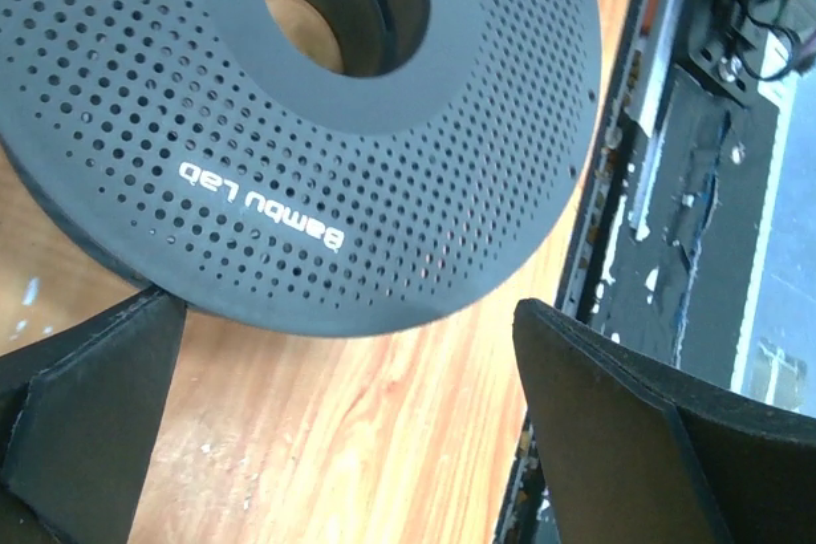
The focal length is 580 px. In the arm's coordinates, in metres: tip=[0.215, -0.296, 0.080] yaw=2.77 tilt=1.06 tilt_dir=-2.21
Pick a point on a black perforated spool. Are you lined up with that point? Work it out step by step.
Black perforated spool: pixel (162, 106)
Spot straight below the gripper: (339, 302)
Error right in the picture ≈ -0.048 m
Error up in the picture ≈ 0.046 m
Picture right, in the arm's axes = (cos(yaw), sin(yaw)) = (cos(2.77), sin(2.77)) = (-0.932, 0.363)
Picture up, in the arm's axes = (-sin(yaw), cos(yaw)) = (-0.363, -0.932)
Move = error right · picture right + error up · picture up = -0.048 · (-0.932, 0.363) + 0.046 · (-0.363, -0.932) = (0.028, -0.060) m
Target = tip + move = (0.215, -0.296) + (0.028, -0.060) = (0.243, -0.356) m
Distance to move = √(0.028² + (-0.060)²) = 0.066 m
Lined up (within 0.02 m)? 0.066 ≥ 0.02, so no
